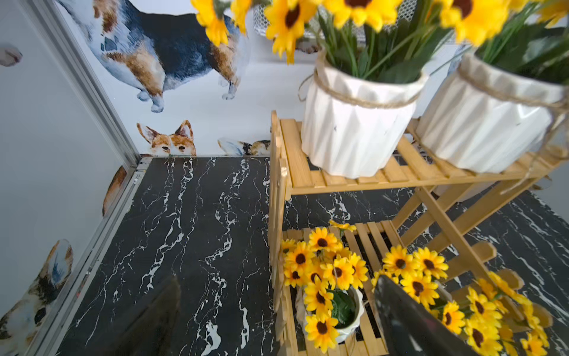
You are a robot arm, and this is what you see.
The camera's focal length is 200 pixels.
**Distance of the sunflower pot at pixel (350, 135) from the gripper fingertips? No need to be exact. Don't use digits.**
eleven centimetres

